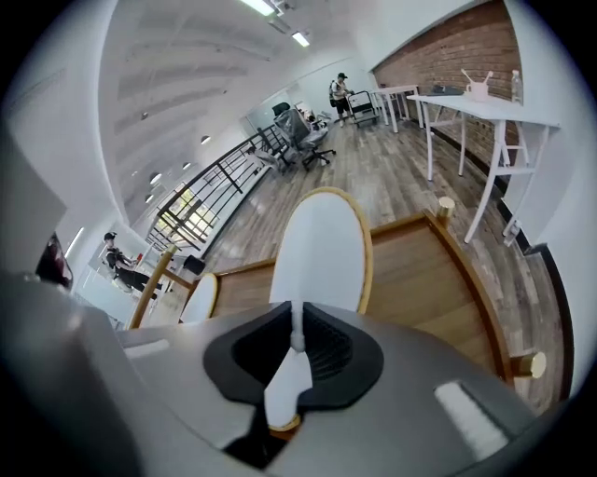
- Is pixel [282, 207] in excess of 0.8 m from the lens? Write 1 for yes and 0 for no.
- 1
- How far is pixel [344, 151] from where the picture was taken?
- The distance from the camera to pixel [344, 151] is 2.24 m.
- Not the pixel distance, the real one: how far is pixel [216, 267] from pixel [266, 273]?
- The real-world distance between pixel [216, 267] and pixel [266, 273] is approximately 1.80 m.
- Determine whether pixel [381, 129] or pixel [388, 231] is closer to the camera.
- Of the two, pixel [381, 129] and pixel [388, 231], the one nearest the camera is pixel [388, 231].
